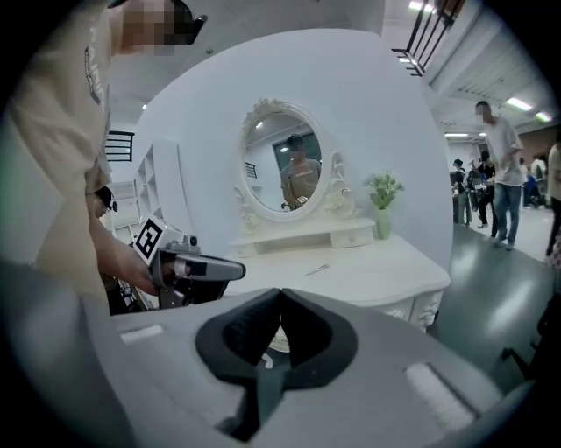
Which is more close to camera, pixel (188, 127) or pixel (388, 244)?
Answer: Pixel (388, 244).
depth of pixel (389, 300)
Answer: 20.5 cm.
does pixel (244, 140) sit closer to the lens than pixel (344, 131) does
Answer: No.
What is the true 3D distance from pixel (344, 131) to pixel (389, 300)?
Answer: 66.1 cm.
